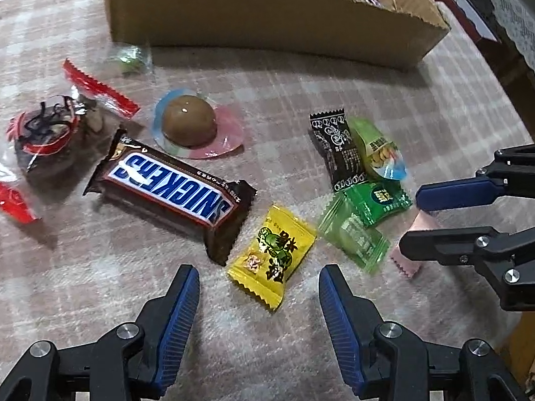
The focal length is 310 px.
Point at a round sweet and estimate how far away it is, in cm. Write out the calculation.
Pixel: (189, 118)
Opposite edges: (162, 121), (216, 121)
Size in the image = 216 - 162 = 54 px
Physical size ≈ 2.8 cm
Depth = focal length * physical size / size in the image = 310 * 2.8 / 54 = 16.1 cm
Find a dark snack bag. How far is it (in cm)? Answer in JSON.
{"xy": [200, 204], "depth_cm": 13.2}
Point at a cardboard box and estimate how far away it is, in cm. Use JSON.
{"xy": [158, 6], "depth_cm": 14.0}
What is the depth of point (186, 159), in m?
0.158
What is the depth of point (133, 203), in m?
0.129
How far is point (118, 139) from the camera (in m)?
0.130
